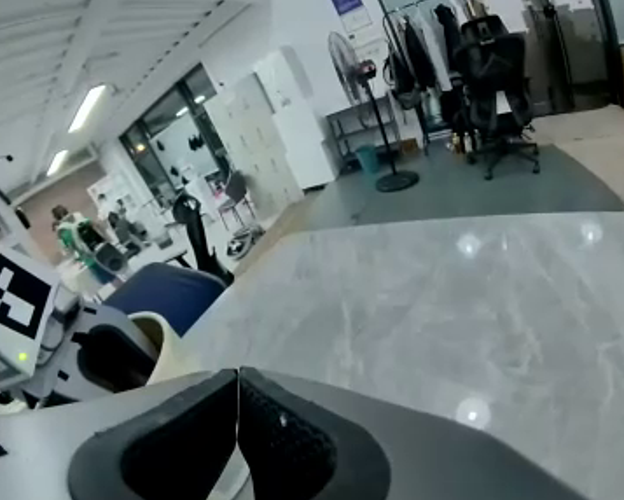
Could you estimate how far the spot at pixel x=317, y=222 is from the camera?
~2.48 meters
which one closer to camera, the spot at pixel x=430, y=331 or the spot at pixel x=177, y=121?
the spot at pixel x=430, y=331
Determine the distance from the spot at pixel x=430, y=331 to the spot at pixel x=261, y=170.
~3.52 meters
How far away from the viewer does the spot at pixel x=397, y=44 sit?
~2.46 meters
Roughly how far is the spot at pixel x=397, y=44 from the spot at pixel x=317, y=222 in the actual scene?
~2.14 meters
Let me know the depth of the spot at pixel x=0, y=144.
~1.79 meters
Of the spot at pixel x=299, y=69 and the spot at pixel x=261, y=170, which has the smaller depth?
the spot at pixel x=299, y=69
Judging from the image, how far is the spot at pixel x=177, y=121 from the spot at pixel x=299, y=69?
~2.78 meters
